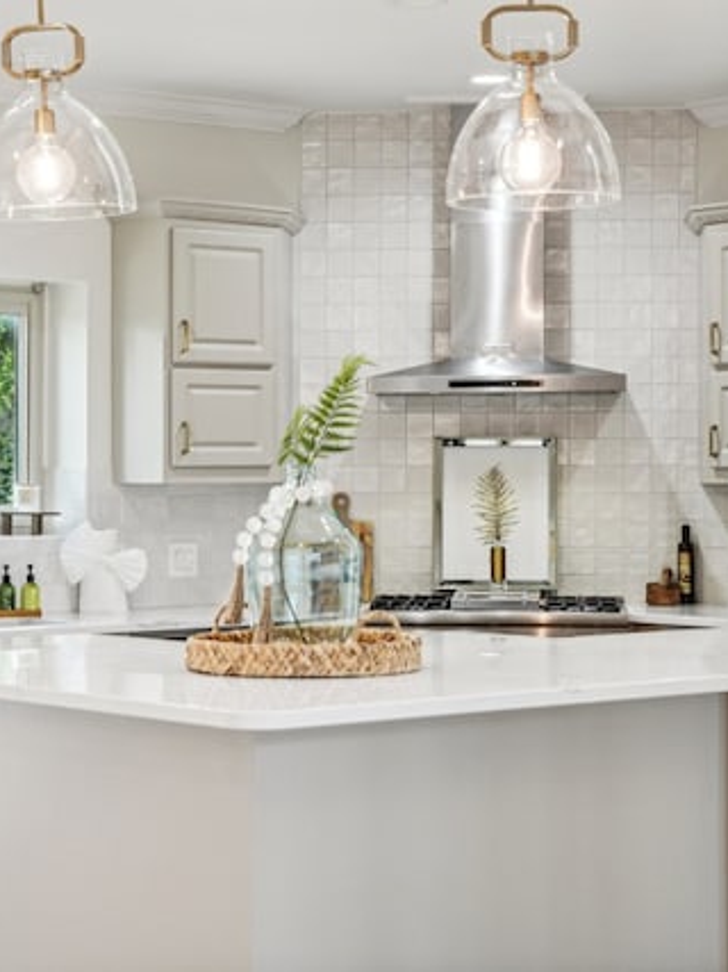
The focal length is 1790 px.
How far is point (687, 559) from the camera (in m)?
6.28
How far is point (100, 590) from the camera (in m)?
5.88
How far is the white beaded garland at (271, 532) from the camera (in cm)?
314.5
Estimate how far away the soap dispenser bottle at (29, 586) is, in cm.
576.2
